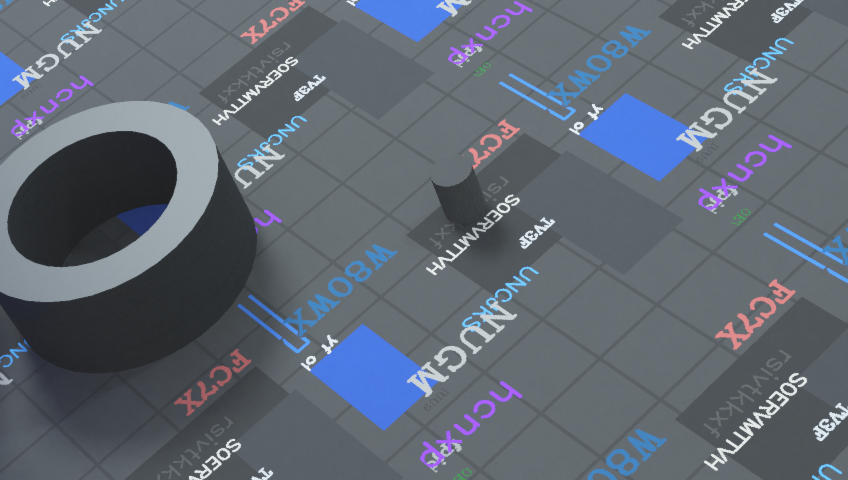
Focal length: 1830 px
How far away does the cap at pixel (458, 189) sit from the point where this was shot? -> 746 mm
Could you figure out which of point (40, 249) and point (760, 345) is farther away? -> point (40, 249)
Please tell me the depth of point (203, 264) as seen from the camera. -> 745 mm
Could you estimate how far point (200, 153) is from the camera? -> 762 mm
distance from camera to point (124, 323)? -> 738 mm
